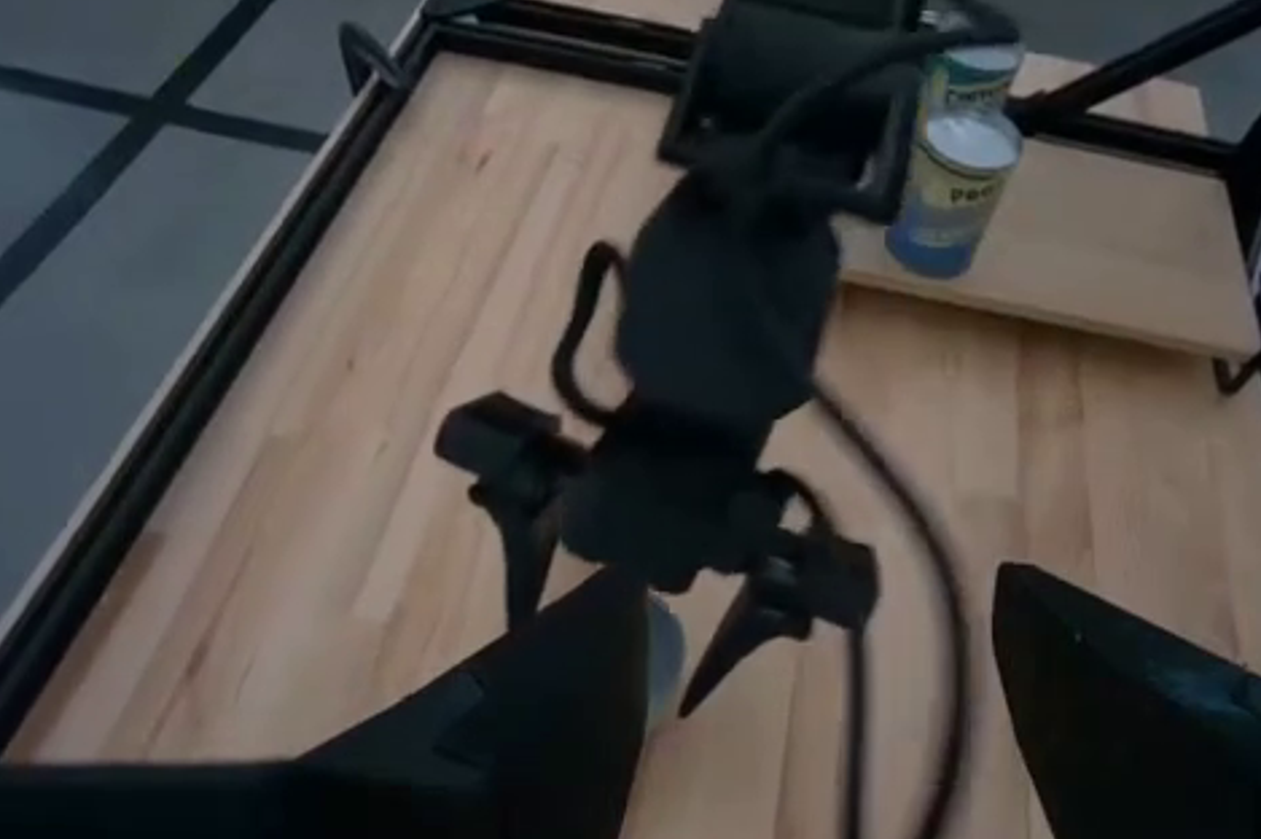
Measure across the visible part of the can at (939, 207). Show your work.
Physical span ≈ 11.2 cm
Edges: (912, 267), (984, 111)
Span in the image = √((984 − 912)² + (267 − 111)²) = 172 px
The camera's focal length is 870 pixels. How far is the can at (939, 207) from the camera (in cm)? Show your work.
Depth = focal length × physical span ÷ span in the image = 870 × 11.2 ÷ 172 = 56.7 cm
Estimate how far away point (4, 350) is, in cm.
152.8
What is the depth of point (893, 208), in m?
0.281
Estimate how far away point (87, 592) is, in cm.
47.3
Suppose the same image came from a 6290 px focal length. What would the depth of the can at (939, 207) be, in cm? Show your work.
Depth = focal length × physical span ÷ span in the image = 6290 × 11.2 ÷ 172 = 409.6 cm
